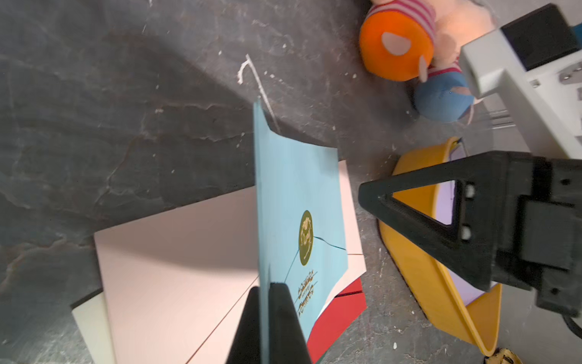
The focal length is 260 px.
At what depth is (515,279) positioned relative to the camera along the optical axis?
0.135 metres

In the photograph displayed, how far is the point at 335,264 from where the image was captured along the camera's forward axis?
250 millimetres

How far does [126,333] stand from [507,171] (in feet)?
0.683

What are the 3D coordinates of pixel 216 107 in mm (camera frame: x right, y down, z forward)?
(-55, -52, 181)

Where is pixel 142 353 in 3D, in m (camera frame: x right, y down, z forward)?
(-0.083, 0.089, 0.145)

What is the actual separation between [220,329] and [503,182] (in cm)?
18.0

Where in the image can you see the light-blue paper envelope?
[300,184]

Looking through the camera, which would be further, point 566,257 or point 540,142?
point 540,142

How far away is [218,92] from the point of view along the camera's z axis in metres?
0.182

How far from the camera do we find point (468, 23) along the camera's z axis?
0.353 m

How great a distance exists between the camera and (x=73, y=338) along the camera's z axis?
0.409 ft

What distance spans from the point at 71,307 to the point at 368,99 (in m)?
0.325

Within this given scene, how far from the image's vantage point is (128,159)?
0.464 ft

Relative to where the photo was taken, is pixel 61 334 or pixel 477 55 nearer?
pixel 61 334

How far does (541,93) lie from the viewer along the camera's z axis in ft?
0.476

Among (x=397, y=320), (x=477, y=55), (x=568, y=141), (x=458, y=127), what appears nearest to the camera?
(x=568, y=141)

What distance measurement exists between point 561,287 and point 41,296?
230mm

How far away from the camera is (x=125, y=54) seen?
0.141 metres
